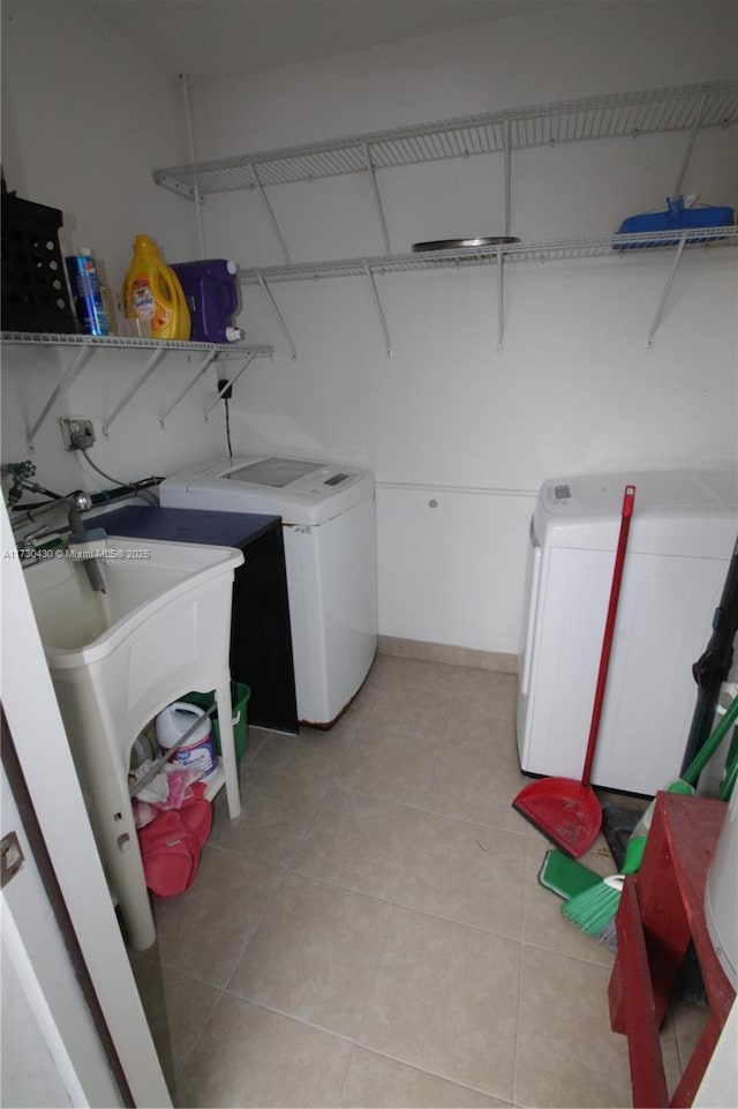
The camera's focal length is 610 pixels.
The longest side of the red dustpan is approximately 0.9 m.
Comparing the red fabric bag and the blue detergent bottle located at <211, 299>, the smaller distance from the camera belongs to the red fabric bag.
